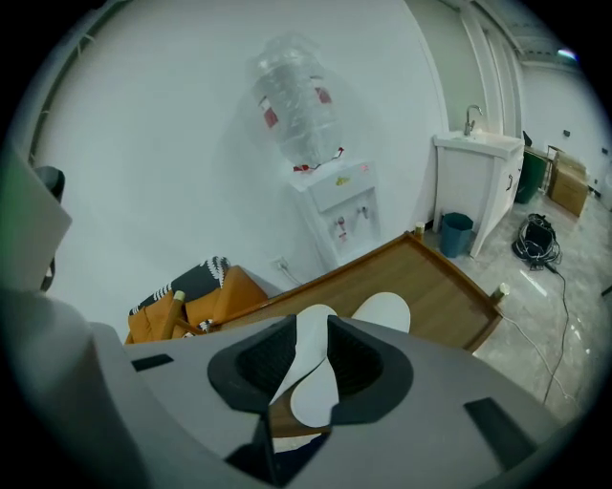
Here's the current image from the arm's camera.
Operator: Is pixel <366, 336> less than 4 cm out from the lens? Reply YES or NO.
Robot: NO.
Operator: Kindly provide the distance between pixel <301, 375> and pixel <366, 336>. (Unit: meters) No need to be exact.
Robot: 0.24 m.
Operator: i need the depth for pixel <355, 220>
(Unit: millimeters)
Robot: 577 mm.
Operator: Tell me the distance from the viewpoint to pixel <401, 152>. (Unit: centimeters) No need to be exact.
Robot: 71 cm.
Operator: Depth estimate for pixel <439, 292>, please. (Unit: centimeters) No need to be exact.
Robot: 22 cm.
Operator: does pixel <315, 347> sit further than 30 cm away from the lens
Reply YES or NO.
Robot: NO.
